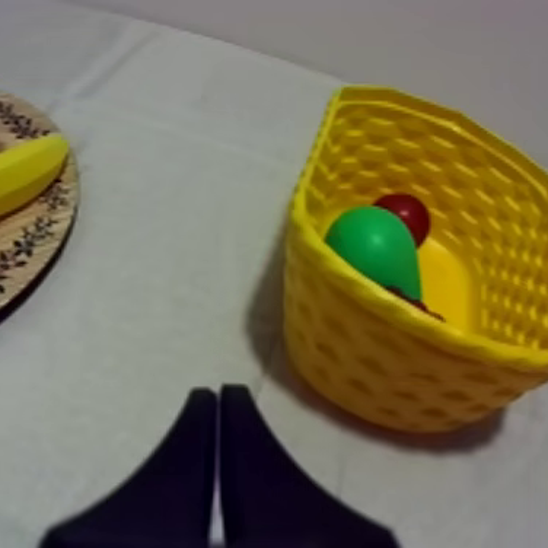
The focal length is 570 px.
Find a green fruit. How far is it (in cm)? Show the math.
Position in the image: (369, 236)
Edges: (341, 216), (418, 274)
Apparent span = √((418 − 341)² + (274 − 216)²) = 96 px
Actual span ≈ 6.1 cm
Distance = focal length × actual span ÷ apparent span = 570 × 6.1 ÷ 96 = 36.2 cm
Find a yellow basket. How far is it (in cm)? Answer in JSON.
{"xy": [416, 372], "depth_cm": 25.2}
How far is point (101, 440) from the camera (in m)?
0.268
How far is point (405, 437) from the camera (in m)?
0.309
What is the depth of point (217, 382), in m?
0.307
